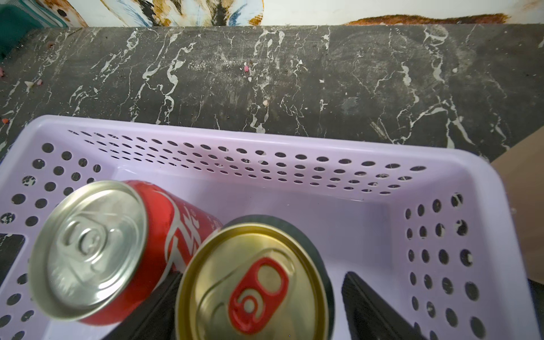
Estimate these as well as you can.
Operator: To measure how far the small red aluminium drink can at (121, 233) is from the gripper, holding the tape's zero end at the gripper, which way would the tape run as seen from the camera, right or left?
(1) left (2) right
Robot: 1
Operator: Taking x to grow rightward, would the offset dx = x_object - x_centre for the lilac basket at (401, 214) be negative or positive?
(1) negative (2) positive
Robot: 2
Operator: In the camera image, does the small red aluminium drink can at (121, 233) fail to be on the gripper's right?
(1) yes (2) no
Robot: 1
